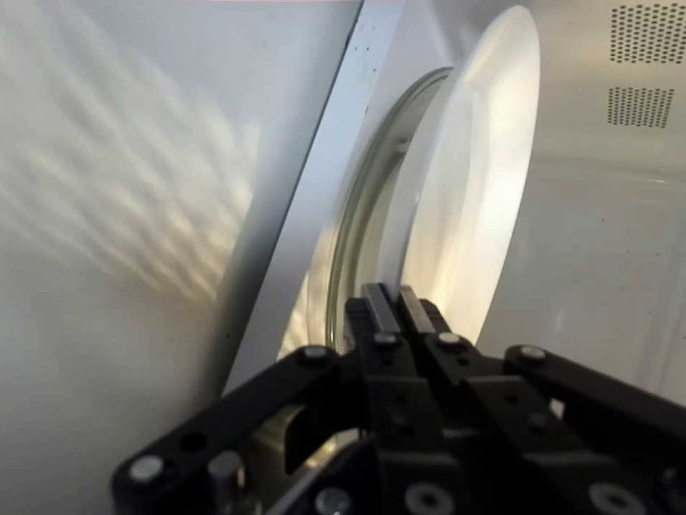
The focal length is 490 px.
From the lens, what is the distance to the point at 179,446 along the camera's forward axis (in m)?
0.087

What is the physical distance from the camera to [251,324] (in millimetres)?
286

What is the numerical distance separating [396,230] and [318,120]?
0.166 m

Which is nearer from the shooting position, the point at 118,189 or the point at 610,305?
the point at 118,189

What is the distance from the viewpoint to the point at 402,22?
0.300m

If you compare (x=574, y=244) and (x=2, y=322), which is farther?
(x=574, y=244)

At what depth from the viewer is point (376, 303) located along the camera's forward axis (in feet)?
0.506

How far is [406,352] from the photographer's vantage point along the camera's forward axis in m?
0.123

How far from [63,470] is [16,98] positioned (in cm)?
16.5

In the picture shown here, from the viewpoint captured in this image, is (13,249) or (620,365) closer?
(13,249)

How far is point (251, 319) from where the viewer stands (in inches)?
11.31

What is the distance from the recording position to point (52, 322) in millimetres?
193

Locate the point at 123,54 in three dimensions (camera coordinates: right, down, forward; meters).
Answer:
(-0.090, -0.083, 0.193)

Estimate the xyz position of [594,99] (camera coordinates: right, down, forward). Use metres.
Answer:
(0.190, -0.121, 0.397)

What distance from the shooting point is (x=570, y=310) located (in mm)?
473

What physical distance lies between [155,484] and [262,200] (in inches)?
8.84

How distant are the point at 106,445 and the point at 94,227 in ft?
0.373

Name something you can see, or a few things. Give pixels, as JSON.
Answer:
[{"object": "round glass tray", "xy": [346, 236]}]
